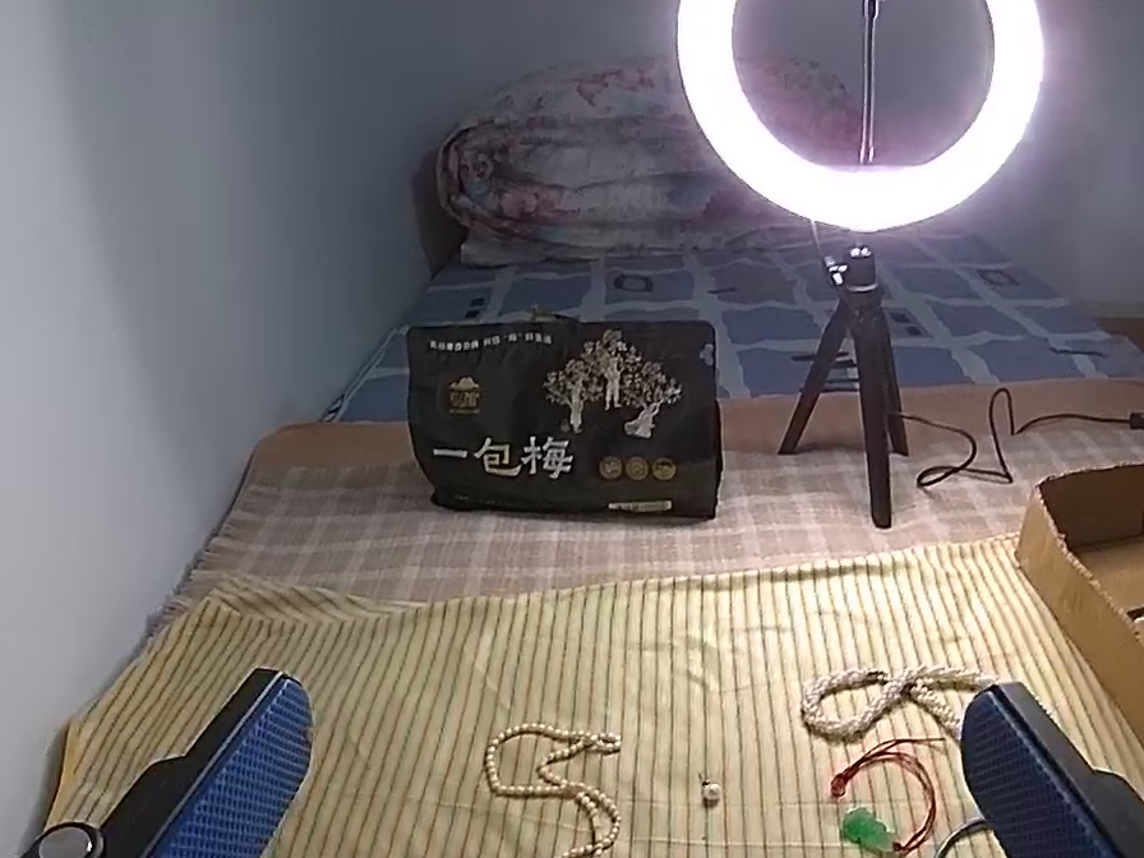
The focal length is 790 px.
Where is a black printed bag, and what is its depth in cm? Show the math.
Position in the image: (563, 420)
Endpoints: (405, 413), (721, 421)
Size in pixels = √((721 - 405)² + (421 - 413)²) = 316 px
Physical size ≈ 24.2 cm
Depth = focal length × physical size / size in pixels = 790 × 24.2 / 316 = 60.5 cm
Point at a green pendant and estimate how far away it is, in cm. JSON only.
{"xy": [870, 829], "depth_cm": 34.0}
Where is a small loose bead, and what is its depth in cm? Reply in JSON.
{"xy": [710, 787], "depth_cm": 37.8}
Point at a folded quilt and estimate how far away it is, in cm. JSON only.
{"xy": [589, 165], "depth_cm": 122.4}
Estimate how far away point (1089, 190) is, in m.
1.716
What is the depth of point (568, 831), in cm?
35.8
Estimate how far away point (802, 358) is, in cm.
89.5
